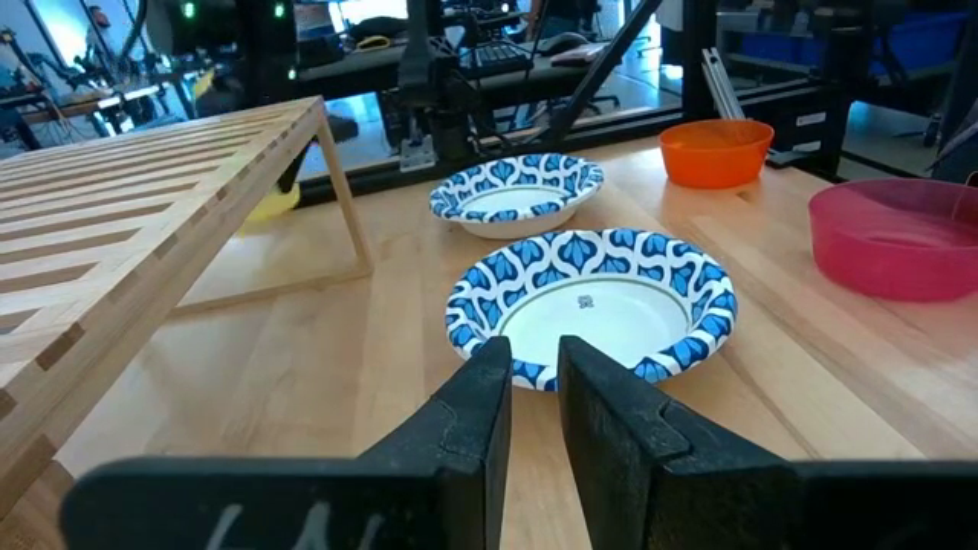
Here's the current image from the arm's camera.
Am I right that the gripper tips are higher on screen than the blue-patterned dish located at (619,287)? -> No.
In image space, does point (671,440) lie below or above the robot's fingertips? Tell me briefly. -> In the camera image, point (671,440) is below the robot's fingertips.
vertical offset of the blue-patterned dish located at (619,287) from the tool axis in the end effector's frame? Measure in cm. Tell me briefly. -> Move 7.9 cm down.
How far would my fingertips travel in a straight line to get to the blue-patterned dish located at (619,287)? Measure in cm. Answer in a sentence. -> From the end effector fingertips to the blue-patterned dish located at (619,287) it is 28.2 cm.
